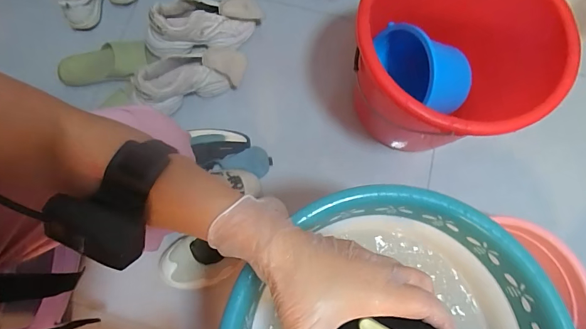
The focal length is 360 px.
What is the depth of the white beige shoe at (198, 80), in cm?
76.2
